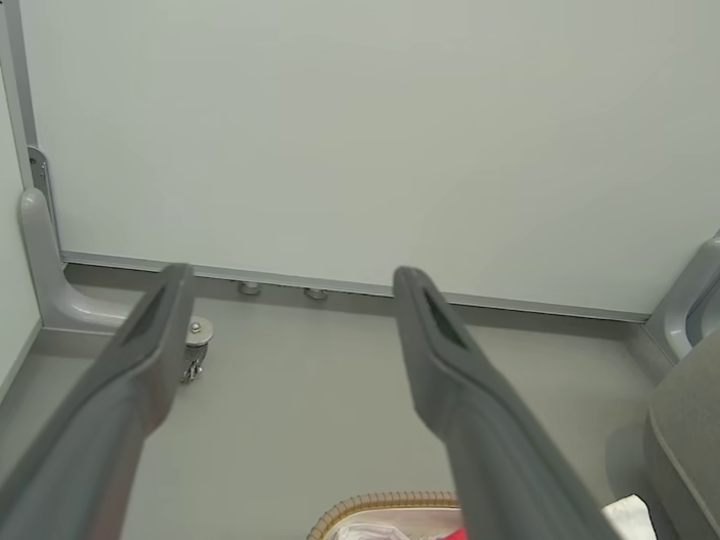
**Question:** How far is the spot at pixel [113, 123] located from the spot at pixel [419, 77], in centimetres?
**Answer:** ~37.3 centimetres

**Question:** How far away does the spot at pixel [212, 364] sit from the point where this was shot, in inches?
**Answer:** ~27.1 inches

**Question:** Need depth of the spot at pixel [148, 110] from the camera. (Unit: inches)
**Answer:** ~22.2 inches

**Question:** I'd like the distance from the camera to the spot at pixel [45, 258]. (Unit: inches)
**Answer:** ~20.3 inches

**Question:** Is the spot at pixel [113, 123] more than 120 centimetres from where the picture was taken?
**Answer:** no

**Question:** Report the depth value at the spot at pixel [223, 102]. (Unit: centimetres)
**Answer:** ~57.3 centimetres

